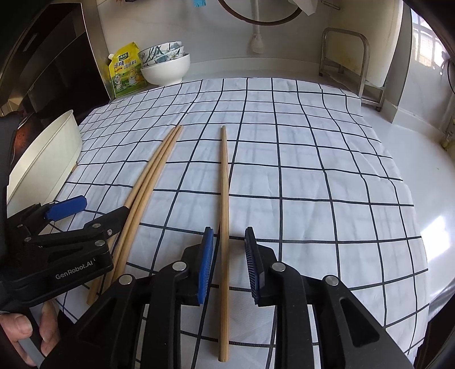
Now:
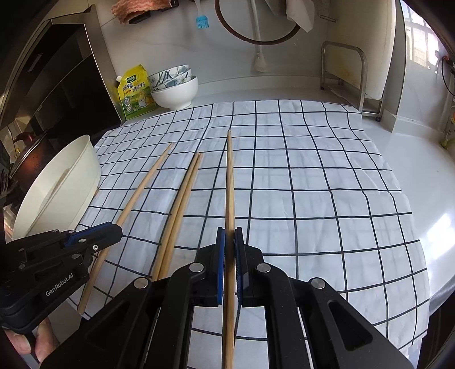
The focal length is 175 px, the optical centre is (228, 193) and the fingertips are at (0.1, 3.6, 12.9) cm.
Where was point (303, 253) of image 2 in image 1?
[289, 239]
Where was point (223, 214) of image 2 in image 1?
[197, 188]
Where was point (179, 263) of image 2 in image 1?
[144, 244]
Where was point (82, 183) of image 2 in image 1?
[60, 157]
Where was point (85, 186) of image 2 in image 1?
[62, 160]
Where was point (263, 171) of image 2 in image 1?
[248, 145]
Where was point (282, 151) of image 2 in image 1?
[272, 127]
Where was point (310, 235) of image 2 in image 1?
[299, 219]
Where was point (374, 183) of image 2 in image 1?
[373, 168]
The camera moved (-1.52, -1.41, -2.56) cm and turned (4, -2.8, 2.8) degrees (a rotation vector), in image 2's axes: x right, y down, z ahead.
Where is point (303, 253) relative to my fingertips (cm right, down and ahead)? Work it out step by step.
Match in image 1: (289, 239)
Lens distortion: too large to triangulate
Depth ≈ 14.2 cm
Right of the camera ≈ 6.8 cm
Down from the camera ≈ 5.4 cm
Offset = (right, down, depth) - fingertips = (6.8, 5.4, 14.2) - (0.1, 3.6, 12.9) = (6.7, 1.8, 1.3) cm
Would the fingertips close on that exact spot? no
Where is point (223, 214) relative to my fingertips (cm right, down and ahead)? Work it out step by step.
Match in image 1: (197, 188)
Lens distortion: small
Without the rotation = (197, 188) rotated by (-4, 2.8, -2.8) degrees = (206, 202)
Disparity in x = 206 - 223 = -17 px
Pixels from centre = 206 - 228 = -22 px
Depth = (focal length · move right - pixels from centre · move ahead) / disparity = (175 · (-1.52) - (-22) · (-2.56)) / (-17) = (-266 - 56.32) / (-17) = -322.32 / (-17) = 19.0 cm
Right of the camera = (x - centre x) · depth / focal length = (223 - 228) · 19.0 / 175 = -0.5 cm
Down from the camera = (y - centre y) · depth / focal length = (214 - 193) · 19.0 / 175 = 2.3 cm
Offset = (right, down, depth) - fingertips = (-0.5, 2.3, 19.0) - (0.1, 3.6, 12.9) = (-0.6, -1.3, 6.1) cm
Would the fingertips close on that exact spot? no
